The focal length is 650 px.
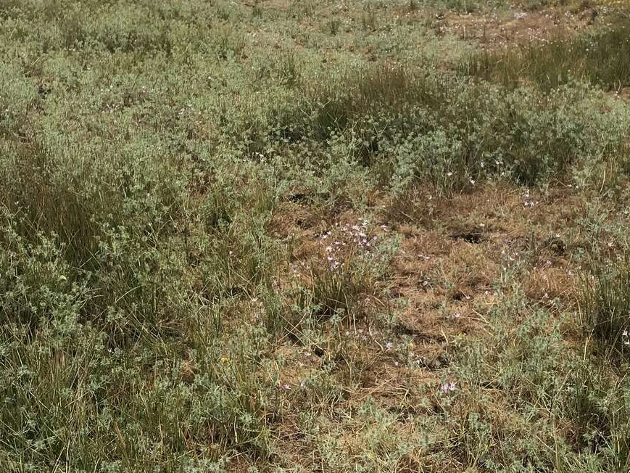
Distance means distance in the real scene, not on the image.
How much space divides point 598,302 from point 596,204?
3.68ft

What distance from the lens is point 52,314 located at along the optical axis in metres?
3.21

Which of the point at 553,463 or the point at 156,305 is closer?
the point at 553,463

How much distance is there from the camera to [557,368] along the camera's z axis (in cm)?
309

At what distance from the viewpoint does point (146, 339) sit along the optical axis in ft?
10.7

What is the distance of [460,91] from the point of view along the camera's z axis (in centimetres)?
642

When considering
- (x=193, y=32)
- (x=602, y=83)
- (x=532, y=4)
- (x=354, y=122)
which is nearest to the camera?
(x=354, y=122)

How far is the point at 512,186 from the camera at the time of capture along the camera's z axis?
4919 mm

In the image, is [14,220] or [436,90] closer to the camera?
[14,220]

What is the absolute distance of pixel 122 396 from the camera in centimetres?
292

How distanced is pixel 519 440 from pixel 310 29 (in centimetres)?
841

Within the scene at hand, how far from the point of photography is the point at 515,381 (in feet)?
10.1

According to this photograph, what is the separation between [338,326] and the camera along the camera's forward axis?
343 cm

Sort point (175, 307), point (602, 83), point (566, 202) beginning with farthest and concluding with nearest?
point (602, 83) → point (566, 202) → point (175, 307)

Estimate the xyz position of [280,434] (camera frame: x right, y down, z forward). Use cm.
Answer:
(-14, 80, 289)

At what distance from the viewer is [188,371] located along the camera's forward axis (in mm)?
3169

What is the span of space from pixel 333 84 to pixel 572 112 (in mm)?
2337

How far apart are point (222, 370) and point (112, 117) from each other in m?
3.56

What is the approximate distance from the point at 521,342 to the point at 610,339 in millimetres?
481

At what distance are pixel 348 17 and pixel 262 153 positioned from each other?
21.2 feet

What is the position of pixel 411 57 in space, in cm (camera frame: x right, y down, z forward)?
(124, -232, 815)

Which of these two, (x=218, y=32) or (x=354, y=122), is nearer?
(x=354, y=122)

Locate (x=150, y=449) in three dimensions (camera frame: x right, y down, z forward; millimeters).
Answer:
(-626, 782, 2628)
